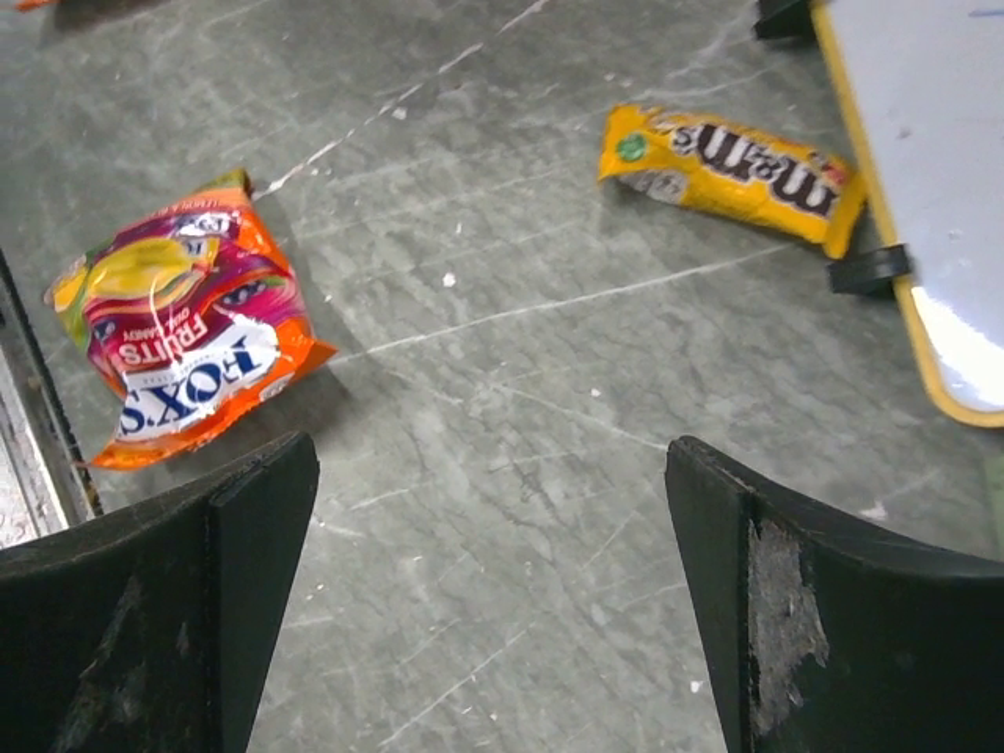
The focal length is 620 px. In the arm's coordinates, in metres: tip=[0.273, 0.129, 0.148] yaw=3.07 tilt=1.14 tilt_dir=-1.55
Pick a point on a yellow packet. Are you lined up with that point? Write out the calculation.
Yellow packet: pixel (706, 163)
Spot straight below the gripper: (567, 483)
Offset right in the image ≈ 0.070 m
Offset up in the image ≈ 0.142 m
Image right, in the arm's axes = (cos(yaw), sin(yaw)) = (cos(3.07), sin(3.07)) = (-0.997, 0.072)
Image up, in the arm's axes = (-sin(yaw), cos(yaw)) = (-0.072, -0.997)
Move = offset right × image right + offset up × image up = 0.070 × (-0.997, 0.072) + 0.142 × (-0.072, -0.997) = (-0.080, -0.137) m
Goal = tip + move = (0.273, 0.129) + (-0.080, -0.137) = (0.193, -0.008) m
Distance to move = √((-0.080)² + (-0.137)²) = 0.159 m
Lined up (within 0.02 m)? 0.159 ≥ 0.02, so no
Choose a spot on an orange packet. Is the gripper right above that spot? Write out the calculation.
Orange packet: pixel (185, 312)
Spot straight below the gripper: (567, 483)
Offset right in the image ≈ -0.184 m
Offset up in the image ≈ 0.083 m
Image right, in the arm's axes = (cos(yaw), sin(yaw)) = (cos(3.07), sin(3.07)) = (-0.997, 0.072)
Image up, in the arm's axes = (-sin(yaw), cos(yaw)) = (-0.072, -0.997)
Move = offset right × image right + offset up × image up = -0.184 × (-0.997, 0.072) + 0.083 × (-0.072, -0.997) = (0.177, -0.096) m
Goal = tip + move = (0.273, 0.129) + (0.177, -0.096) = (0.450, 0.033) m
Distance to move = √(0.177² + (-0.096)²) = 0.201 m
Lined up (within 0.02 m)? 0.201 ≥ 0.02, so no
